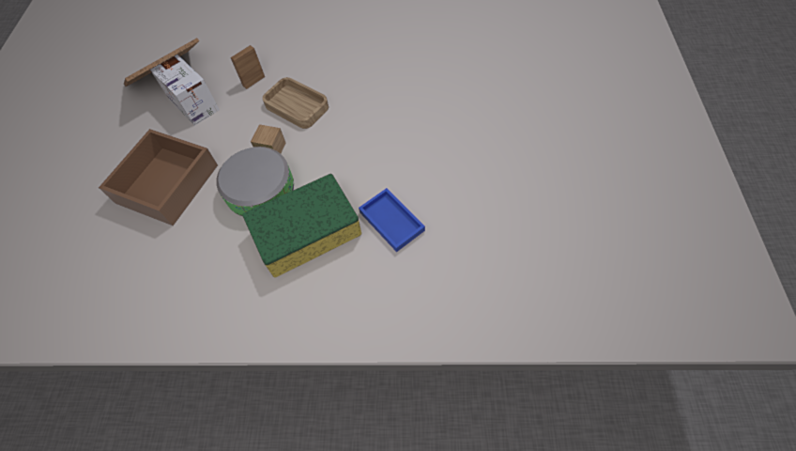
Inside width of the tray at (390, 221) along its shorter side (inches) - 1.4 inches
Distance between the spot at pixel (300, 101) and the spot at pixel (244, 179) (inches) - 6.4 inches
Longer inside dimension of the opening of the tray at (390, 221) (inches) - 2.5 inches
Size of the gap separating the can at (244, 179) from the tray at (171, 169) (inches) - 1.1 inches
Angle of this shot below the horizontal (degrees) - 60 degrees
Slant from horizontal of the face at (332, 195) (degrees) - 0 degrees
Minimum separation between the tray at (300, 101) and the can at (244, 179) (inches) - 2.5 inches
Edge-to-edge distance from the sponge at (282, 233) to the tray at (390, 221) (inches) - 0.4 inches
